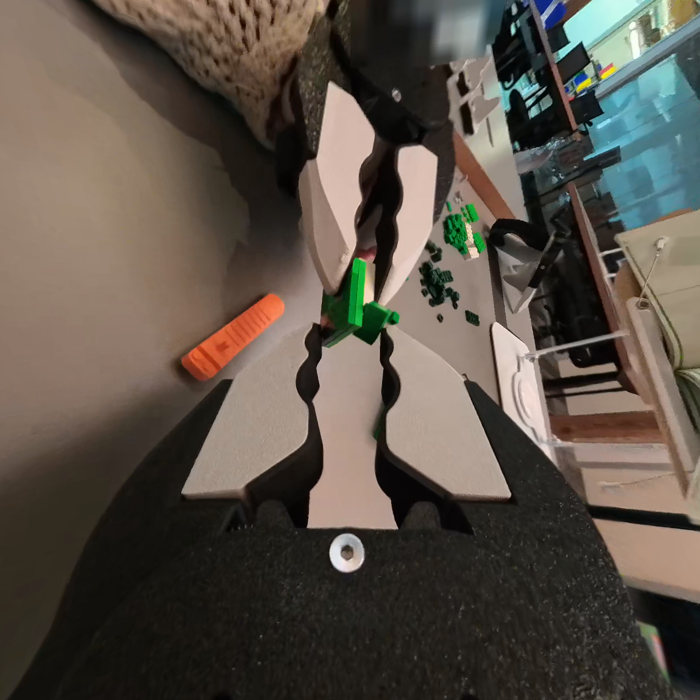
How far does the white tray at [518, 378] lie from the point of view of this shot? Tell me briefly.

About 46.2 centimetres.

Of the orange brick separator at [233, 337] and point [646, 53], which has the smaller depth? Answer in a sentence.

It's the orange brick separator at [233, 337].

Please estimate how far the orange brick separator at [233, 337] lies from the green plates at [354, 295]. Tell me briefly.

roughly 7.9 centimetres

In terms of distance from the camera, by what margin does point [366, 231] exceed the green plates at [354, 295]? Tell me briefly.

5.0 centimetres.

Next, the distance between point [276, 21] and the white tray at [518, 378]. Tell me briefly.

Looks like 48.6 centimetres.

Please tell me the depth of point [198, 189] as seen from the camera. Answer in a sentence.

That's 17.8 centimetres.

